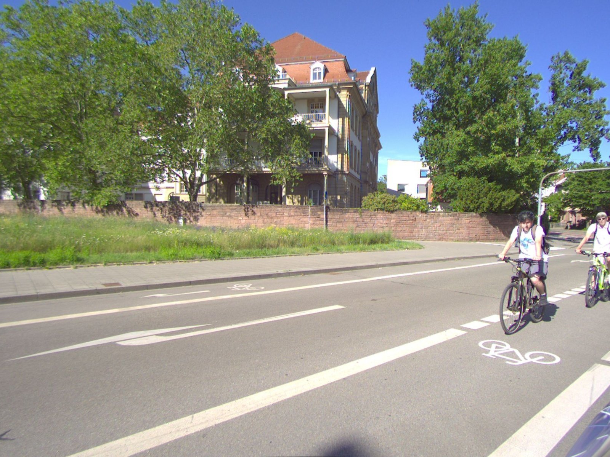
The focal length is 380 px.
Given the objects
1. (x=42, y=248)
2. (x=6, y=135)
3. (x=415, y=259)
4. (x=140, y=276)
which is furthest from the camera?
(x=6, y=135)

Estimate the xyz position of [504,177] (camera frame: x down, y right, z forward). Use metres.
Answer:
(-4.21, 17.03, 32.00)

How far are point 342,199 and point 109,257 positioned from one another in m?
31.4

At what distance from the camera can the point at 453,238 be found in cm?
2969

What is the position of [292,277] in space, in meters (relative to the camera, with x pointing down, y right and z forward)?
(1.31, -0.34, 10.57)

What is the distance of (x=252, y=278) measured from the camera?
33.6ft

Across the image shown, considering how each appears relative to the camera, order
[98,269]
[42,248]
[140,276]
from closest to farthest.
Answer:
[140,276]
[98,269]
[42,248]

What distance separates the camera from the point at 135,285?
8401 millimetres

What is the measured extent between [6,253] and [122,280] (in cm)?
351

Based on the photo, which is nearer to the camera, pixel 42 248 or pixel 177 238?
pixel 42 248

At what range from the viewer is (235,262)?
12.3m

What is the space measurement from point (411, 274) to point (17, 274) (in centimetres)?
1035

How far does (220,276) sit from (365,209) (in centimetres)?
2011

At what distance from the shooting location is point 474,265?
1448 centimetres

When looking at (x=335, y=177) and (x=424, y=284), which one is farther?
(x=335, y=177)

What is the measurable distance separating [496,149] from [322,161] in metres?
17.3

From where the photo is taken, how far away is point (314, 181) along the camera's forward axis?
137 feet

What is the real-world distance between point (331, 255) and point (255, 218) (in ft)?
50.5

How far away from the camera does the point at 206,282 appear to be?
9421 mm

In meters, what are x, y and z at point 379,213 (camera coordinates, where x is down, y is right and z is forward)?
(-1.06, 5.68, 28.51)

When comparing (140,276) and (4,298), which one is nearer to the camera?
(4,298)

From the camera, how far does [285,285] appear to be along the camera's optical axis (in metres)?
9.22

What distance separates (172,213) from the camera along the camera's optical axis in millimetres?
31758
